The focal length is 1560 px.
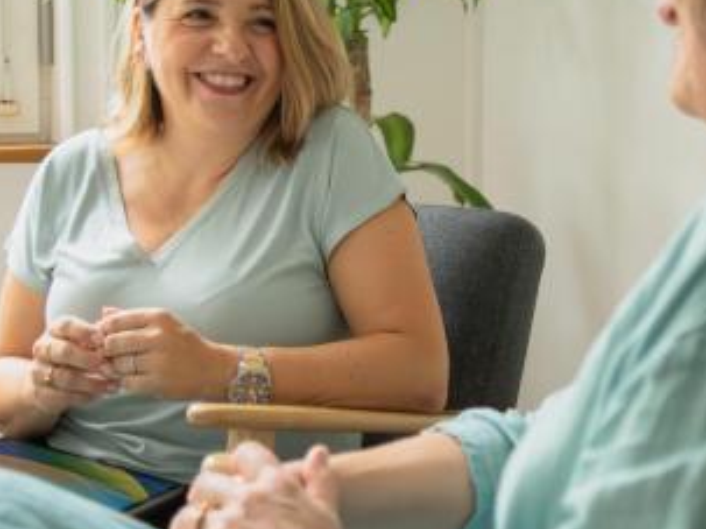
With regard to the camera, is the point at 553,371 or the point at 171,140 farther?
the point at 553,371

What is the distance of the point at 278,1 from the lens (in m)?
2.08

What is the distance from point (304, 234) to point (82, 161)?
1.26ft

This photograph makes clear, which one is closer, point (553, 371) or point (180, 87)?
point (180, 87)

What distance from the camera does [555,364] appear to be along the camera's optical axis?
10.2ft

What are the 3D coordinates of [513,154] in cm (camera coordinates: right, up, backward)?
(34, 23, -325)

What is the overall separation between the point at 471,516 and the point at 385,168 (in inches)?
26.7

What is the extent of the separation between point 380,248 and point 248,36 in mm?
340

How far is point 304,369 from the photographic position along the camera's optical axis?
191 centimetres

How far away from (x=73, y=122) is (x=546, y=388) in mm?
1099

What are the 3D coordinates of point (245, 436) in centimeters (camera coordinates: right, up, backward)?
(-12, -20, -182)

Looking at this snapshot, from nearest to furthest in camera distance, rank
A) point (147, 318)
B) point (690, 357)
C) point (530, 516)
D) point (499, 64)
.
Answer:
point (690, 357)
point (530, 516)
point (147, 318)
point (499, 64)

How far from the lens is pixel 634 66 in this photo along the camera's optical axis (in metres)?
2.73

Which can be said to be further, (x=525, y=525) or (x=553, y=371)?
(x=553, y=371)

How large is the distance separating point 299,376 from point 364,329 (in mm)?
130

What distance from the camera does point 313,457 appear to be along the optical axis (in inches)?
55.4

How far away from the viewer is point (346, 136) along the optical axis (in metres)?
2.06

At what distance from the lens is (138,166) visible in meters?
2.16

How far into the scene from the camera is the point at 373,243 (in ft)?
6.53

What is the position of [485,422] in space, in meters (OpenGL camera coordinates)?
(0.13, -0.15, -1.52)

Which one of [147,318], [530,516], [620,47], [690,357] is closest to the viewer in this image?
[690,357]

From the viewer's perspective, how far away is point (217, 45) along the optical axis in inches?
80.8

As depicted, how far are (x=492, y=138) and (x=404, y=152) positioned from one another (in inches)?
18.9
